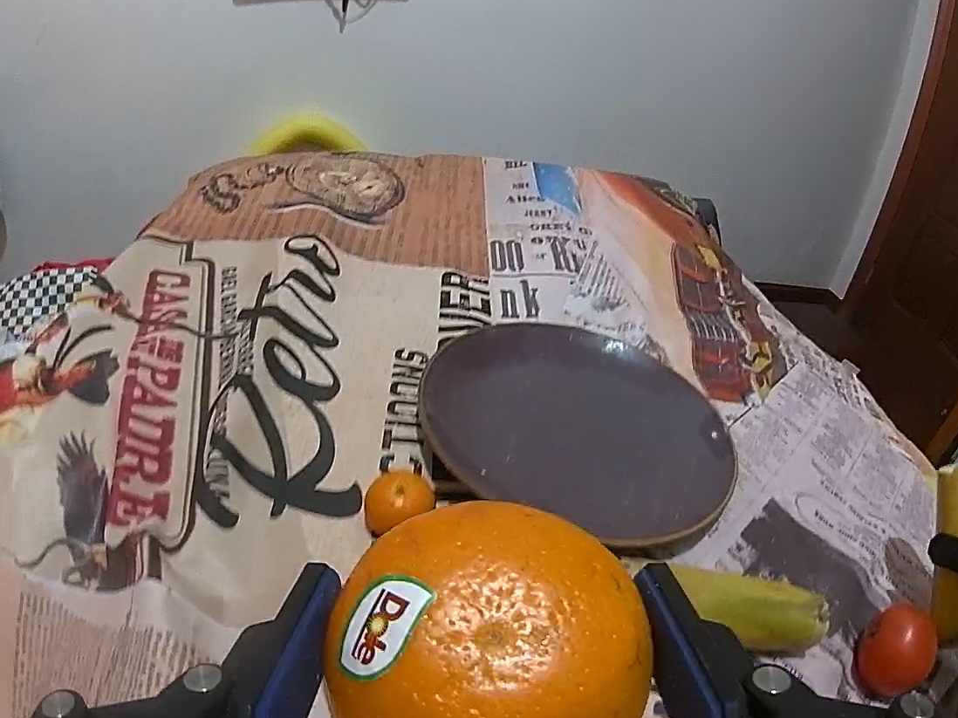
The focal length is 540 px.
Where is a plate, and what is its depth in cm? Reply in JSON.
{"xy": [699, 516], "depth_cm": 26.7}
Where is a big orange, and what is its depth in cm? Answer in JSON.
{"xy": [489, 661], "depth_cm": 8.4}
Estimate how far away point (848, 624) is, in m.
0.241
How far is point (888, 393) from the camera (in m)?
1.613
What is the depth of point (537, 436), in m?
0.313
